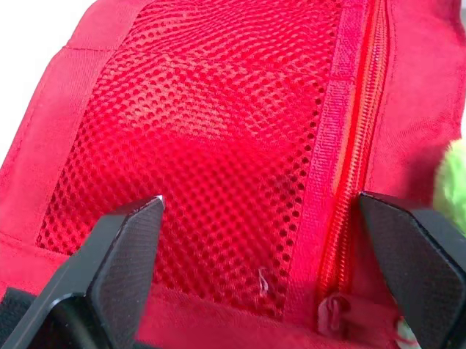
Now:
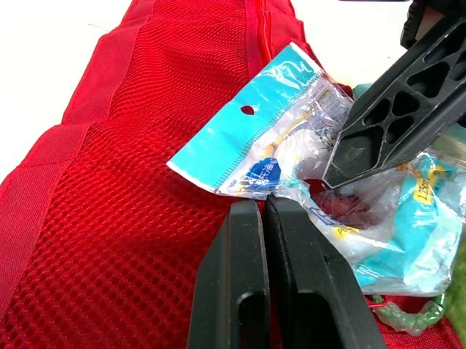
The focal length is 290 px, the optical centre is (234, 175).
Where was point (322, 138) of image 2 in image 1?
out of view
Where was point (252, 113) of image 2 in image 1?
out of view
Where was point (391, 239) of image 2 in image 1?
out of view
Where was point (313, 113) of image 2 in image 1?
out of view
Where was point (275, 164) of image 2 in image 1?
out of view
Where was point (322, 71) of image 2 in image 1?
out of view
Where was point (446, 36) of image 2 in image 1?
out of view
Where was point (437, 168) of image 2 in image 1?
out of view
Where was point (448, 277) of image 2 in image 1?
out of view
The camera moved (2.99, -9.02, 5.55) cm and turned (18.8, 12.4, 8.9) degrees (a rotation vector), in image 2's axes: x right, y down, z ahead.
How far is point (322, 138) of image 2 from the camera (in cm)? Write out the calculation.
Match in image 1: out of view, so can't triangulate
Depth by eye ≈ 11.3 cm
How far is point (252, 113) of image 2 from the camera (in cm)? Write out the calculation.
Match in image 1: out of view, so can't triangulate
Depth by eye ≈ 11.6 cm
